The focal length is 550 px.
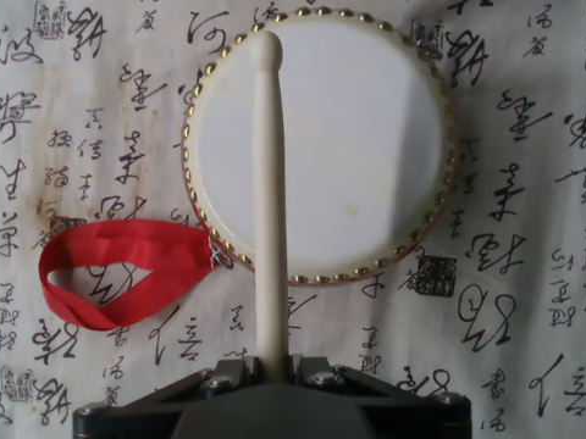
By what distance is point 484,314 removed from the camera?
42.8 cm

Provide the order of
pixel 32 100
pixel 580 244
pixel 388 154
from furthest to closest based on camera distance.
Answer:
pixel 32 100, pixel 580 244, pixel 388 154

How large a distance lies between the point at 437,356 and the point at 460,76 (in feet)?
0.71

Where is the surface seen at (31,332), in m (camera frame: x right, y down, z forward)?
(-0.219, 0.094, 0.460)

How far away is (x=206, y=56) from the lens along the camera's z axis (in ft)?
1.43

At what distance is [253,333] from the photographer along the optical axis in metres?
0.44

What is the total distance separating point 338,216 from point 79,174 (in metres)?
0.24

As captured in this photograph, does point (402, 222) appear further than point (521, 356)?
No

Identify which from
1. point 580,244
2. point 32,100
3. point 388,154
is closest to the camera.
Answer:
point 388,154

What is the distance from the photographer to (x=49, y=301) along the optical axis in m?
0.44

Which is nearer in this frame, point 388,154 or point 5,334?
point 388,154

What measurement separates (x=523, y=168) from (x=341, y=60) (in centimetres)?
18.7

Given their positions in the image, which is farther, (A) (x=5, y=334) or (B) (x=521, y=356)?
(A) (x=5, y=334)

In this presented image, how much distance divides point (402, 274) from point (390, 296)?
20 mm

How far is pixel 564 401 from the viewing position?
425 mm

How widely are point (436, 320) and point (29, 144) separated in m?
0.36

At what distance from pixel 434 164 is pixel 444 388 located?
203 millimetres

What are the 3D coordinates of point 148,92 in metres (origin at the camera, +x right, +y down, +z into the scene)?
(-0.117, -0.103, 0.443)

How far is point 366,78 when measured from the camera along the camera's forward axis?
31.5 centimetres

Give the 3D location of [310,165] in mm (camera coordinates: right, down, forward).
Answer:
(10, -31, 318)

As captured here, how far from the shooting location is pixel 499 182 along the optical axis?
0.42 metres

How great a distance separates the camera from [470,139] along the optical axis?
422 millimetres

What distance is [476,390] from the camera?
43.0 cm
